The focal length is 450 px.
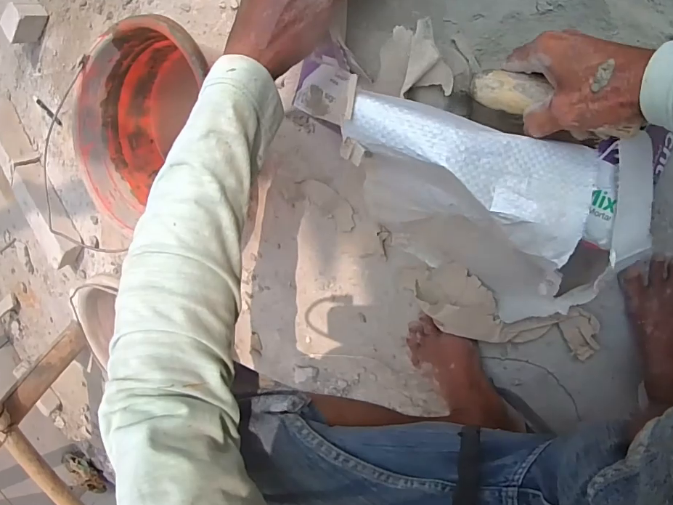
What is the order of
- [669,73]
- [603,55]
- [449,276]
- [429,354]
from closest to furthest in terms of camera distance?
[669,73] → [603,55] → [449,276] → [429,354]

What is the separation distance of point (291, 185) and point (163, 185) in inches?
11.78

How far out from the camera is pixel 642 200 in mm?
299

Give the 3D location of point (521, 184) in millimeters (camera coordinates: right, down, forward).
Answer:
(130, -48, 294)

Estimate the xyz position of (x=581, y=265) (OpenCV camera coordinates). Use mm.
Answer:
(243, 17, 397)

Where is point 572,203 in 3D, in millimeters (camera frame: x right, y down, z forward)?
(165, -33, 281)

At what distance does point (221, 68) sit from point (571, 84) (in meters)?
0.225

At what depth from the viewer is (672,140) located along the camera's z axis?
13.21 inches

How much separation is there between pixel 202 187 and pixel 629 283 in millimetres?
447

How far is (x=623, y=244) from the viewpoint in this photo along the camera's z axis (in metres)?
0.309

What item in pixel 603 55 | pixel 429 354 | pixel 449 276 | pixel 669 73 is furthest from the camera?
pixel 429 354

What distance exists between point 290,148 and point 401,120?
0.264 m

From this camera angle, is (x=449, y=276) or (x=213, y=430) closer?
(x=213, y=430)

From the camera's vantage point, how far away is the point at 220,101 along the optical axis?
253 mm

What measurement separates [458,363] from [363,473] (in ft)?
0.790

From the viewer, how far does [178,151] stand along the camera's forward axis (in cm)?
26.0

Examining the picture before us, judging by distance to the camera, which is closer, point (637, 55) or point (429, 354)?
point (637, 55)

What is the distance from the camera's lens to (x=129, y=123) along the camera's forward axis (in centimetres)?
53.8

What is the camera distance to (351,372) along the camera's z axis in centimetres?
65.2

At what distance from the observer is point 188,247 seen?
25.0 cm

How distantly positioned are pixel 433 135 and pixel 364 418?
252 millimetres

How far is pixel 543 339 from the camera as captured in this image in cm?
51.3
